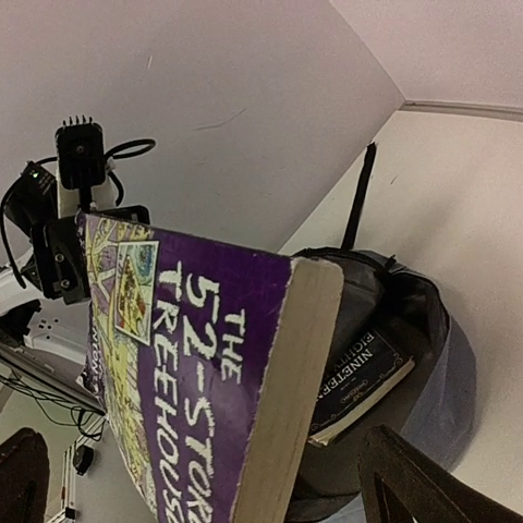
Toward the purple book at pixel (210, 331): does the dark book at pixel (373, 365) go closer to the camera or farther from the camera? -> Closer
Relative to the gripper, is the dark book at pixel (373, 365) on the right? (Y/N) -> Y
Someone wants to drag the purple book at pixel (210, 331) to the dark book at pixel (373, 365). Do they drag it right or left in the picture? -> Right
